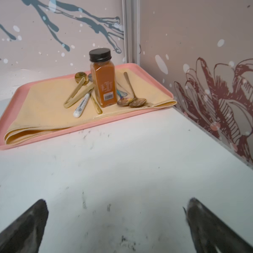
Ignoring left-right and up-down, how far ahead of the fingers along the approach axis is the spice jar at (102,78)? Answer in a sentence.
Along the tool axis, the spice jar at (102,78) sits beyond the tool tip by 0.232 metres.
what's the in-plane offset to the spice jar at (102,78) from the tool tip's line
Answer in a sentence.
The in-plane displacement between the gripper axis and the spice jar at (102,78) amounts to 0.029 metres to the left and 0.037 metres up.
